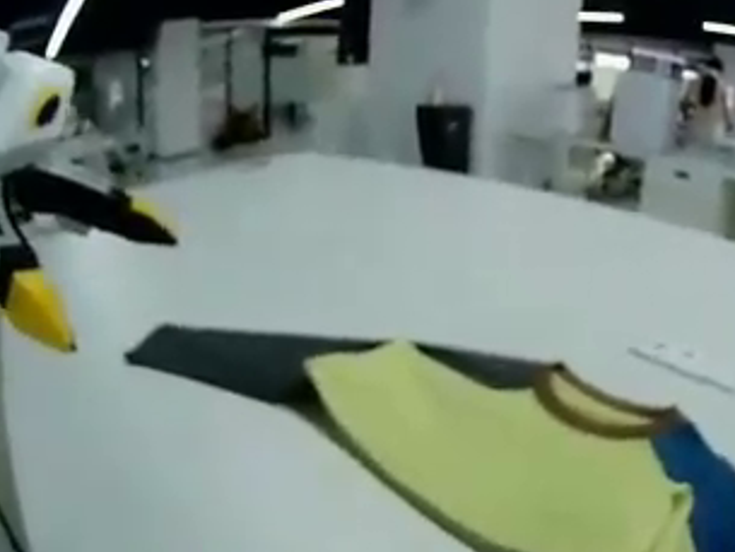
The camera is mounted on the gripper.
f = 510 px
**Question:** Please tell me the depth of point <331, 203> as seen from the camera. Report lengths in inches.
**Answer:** The camera is 45.3 in from point <331, 203>.

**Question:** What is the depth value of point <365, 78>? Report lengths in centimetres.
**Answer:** Roughly 349.0 cm from the viewpoint.

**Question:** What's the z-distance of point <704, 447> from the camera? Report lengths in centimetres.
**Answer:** Estimated at 32.5 cm.

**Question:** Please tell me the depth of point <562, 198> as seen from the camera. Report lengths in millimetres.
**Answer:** Around 1143 mm.

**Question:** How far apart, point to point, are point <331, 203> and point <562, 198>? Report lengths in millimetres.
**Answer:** Roughly 539 mm in a straight line.

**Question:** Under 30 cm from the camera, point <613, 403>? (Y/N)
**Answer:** N

